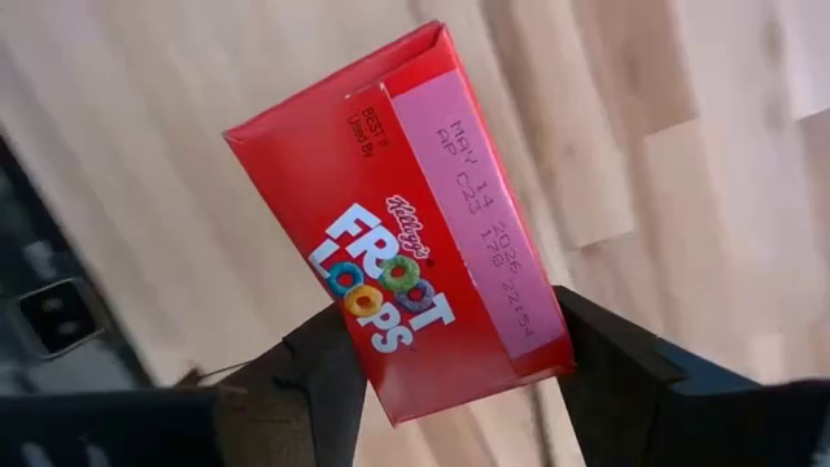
depth of the red box
I need it in cm.
7.2 cm
Hey, how wide's the red box in cm?
3.8 cm
Longest visible extent of the red box in cm?
6.7 cm
